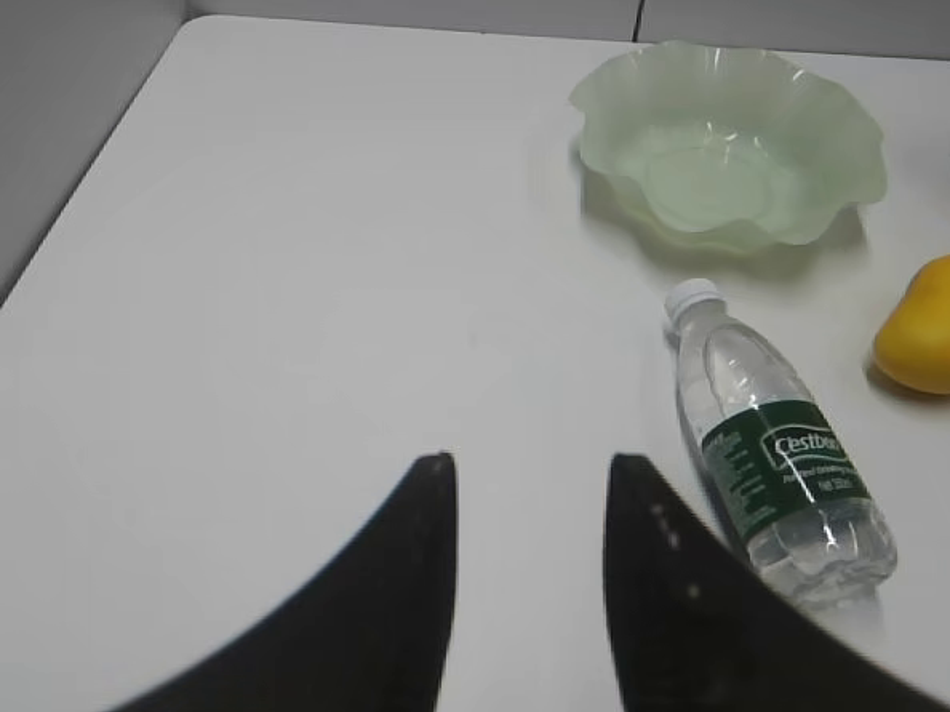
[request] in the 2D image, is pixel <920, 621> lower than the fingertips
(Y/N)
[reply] Y
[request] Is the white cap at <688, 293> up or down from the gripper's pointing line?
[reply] down
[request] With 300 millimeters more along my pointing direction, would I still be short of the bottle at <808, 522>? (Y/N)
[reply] N
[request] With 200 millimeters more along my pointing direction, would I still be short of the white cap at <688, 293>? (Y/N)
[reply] Y
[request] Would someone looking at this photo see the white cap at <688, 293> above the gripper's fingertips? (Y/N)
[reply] Y
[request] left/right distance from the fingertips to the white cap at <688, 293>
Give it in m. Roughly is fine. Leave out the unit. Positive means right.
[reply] 0.10
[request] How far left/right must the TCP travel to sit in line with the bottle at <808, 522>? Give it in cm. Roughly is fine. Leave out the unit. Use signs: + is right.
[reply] 12
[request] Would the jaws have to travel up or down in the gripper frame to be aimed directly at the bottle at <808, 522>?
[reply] down
